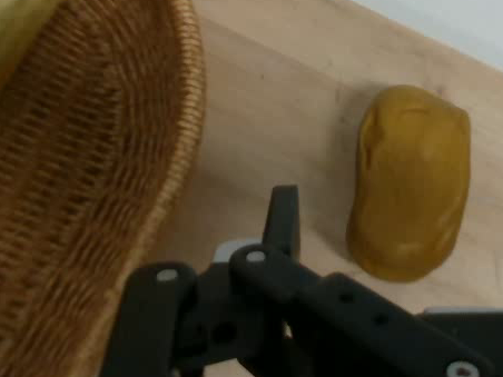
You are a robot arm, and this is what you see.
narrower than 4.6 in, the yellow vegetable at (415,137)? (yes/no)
Yes.
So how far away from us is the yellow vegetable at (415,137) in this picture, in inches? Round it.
12 in.
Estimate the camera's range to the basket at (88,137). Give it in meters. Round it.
0.33 m.
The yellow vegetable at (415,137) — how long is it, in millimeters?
90 mm.
